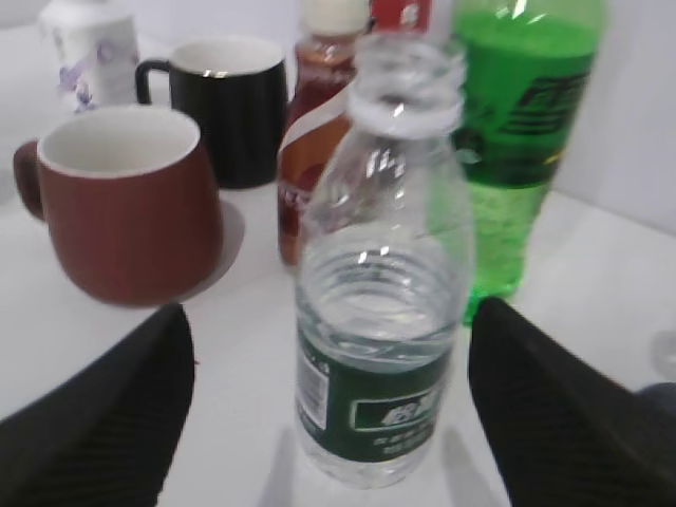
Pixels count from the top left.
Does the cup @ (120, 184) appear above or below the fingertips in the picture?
above
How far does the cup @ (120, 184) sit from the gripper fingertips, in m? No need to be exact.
about 0.16 m
